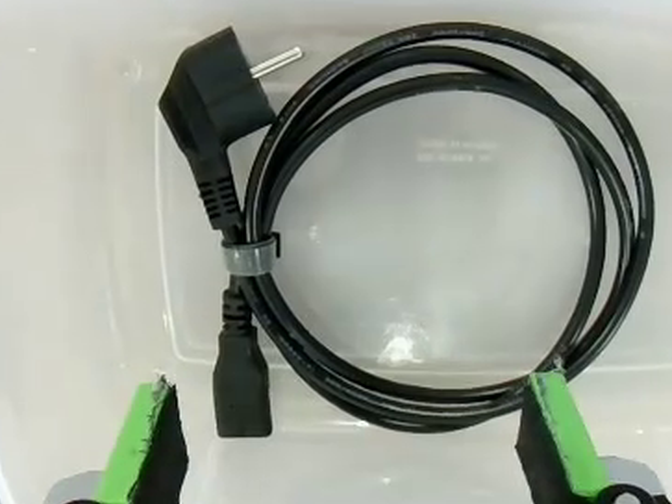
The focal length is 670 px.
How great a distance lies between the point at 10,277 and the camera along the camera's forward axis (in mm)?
213

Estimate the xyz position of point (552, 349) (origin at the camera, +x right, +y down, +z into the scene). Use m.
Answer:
(0.087, 0.039, 0.259)

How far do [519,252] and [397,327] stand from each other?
2.29 inches

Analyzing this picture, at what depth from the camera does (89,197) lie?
0.26 metres

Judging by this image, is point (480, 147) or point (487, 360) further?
point (487, 360)

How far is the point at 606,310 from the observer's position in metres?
0.25

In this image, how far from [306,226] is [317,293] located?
0.092ft

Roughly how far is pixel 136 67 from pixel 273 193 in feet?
0.24

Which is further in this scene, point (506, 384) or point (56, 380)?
point (506, 384)

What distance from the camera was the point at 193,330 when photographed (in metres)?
0.28

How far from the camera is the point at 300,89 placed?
9.15 inches

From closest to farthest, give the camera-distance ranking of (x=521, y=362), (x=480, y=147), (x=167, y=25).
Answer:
(x=167, y=25) → (x=480, y=147) → (x=521, y=362)

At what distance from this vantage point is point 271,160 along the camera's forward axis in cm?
23.7

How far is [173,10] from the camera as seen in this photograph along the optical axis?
22.2 centimetres

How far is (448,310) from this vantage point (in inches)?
10.61

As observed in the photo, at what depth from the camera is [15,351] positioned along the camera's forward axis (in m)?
0.21

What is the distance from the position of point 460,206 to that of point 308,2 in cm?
9.6

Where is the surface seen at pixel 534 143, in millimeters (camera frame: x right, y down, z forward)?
(76, -42, 247)

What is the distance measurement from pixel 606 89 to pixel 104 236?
208mm

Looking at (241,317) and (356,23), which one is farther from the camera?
(241,317)

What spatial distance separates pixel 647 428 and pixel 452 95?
0.17 metres

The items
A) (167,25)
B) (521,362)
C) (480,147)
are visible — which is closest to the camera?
(167,25)

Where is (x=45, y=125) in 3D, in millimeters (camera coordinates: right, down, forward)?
(-107, -47, 230)
